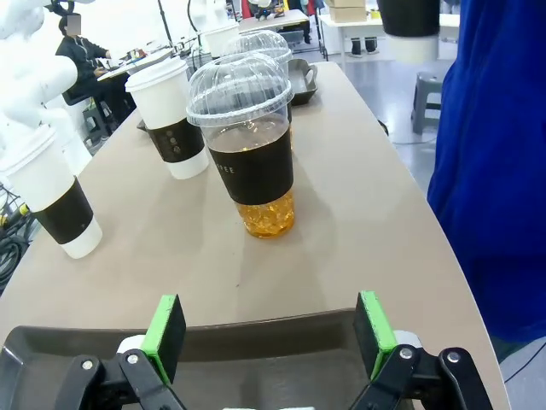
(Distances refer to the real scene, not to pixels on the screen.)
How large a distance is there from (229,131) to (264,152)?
0.117 ft

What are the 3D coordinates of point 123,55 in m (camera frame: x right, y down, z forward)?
(-1.289, -1.338, 2.201)

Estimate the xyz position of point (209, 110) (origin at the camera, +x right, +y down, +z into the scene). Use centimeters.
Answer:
(-4.8, -7.6, 22.1)

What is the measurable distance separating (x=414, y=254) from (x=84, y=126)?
12.996 ft

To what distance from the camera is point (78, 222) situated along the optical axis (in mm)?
332

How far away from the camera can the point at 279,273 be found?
0.283m

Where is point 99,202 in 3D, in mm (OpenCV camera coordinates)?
(-286, -16, 454)

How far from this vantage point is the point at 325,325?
0.689 feet

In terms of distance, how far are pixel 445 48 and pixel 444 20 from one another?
10.533 ft

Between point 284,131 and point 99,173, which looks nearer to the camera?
point 284,131

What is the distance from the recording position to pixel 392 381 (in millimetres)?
75

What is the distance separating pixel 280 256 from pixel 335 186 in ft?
0.397

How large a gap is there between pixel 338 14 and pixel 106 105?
2.461 metres

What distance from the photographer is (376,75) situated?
323.4 cm

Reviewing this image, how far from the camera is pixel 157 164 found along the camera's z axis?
50.7 cm

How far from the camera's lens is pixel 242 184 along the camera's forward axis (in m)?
0.267

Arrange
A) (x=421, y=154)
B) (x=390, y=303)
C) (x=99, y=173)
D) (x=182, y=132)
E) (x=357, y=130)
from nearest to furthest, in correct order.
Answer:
(x=390, y=303) → (x=182, y=132) → (x=357, y=130) → (x=99, y=173) → (x=421, y=154)

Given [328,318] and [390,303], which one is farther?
[390,303]

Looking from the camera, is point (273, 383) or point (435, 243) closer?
point (273, 383)

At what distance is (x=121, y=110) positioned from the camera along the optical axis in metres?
2.696

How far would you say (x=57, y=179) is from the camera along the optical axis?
11.58 inches

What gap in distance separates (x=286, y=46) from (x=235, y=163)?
0.625 feet

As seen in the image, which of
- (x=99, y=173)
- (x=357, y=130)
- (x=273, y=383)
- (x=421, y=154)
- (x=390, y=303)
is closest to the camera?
(x=273, y=383)
